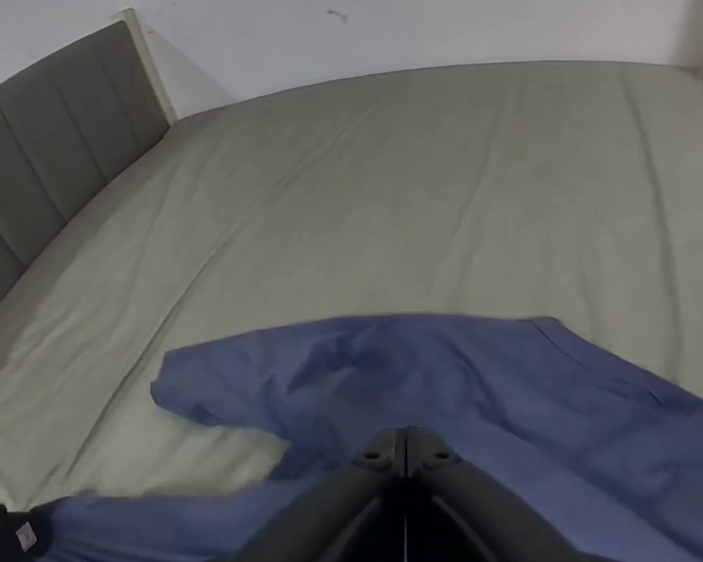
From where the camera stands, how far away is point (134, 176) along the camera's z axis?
832mm

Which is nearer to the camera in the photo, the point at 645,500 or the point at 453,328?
the point at 645,500

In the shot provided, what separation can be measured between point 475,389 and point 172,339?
306 mm

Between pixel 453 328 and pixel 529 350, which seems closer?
pixel 529 350

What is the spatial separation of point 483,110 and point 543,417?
539 mm

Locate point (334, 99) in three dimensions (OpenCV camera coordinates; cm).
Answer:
(-4.5, -38.9, 81.4)

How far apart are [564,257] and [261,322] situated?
29.5 cm

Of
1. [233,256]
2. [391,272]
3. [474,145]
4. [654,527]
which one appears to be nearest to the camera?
[654,527]

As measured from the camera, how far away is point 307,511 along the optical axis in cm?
7.2

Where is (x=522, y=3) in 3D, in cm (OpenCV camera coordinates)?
(36.6, -62.3, 70.3)

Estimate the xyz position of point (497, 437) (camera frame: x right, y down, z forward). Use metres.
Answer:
(0.090, 0.101, 0.232)

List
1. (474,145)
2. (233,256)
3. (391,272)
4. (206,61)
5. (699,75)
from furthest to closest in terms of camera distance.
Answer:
(206,61), (699,75), (474,145), (233,256), (391,272)

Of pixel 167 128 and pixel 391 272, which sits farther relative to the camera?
pixel 167 128

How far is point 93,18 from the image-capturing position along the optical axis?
922 millimetres

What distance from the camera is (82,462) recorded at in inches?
12.34

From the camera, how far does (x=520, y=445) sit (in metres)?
0.22

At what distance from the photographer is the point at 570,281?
31.8cm

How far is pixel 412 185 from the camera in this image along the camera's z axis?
0.49 metres

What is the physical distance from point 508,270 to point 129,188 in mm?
779

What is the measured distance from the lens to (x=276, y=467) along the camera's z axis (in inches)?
10.77

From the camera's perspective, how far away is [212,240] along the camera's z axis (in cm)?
51.6

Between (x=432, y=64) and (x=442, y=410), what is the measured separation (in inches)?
34.53

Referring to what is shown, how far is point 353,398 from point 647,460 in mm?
202
